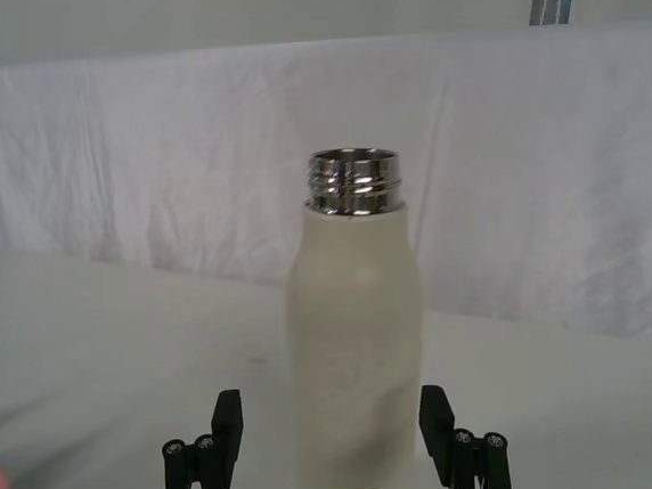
Of the spot at pixel (549, 304) and the spot at pixel (31, 18), which sits deeper in the scene? Answer: Comparing the spot at pixel (549, 304) with the spot at pixel (31, 18), the object at greater depth is the spot at pixel (31, 18).
Estimate depth: the spot at pixel (164, 405). Answer: Measured from the camera, the spot at pixel (164, 405) is 38.4 cm away.
i need the depth for the spot at pixel (222, 423) Answer: The distance between the camera and the spot at pixel (222, 423) comes out to 15.4 cm.
Along the viewing direction, how far away is the spot at pixel (279, 286)? Answer: The spot at pixel (279, 286) appears at a camera distance of 67.0 cm.
How far back from the lens is the spot at pixel (548, 368)? Answer: From the look of it, the spot at pixel (548, 368) is 43.1 cm from the camera.
Compute the depth of the spot at pixel (478, 227) in camera coordinates. Answer: The z-distance from the camera to the spot at pixel (478, 227) is 54.8 cm.
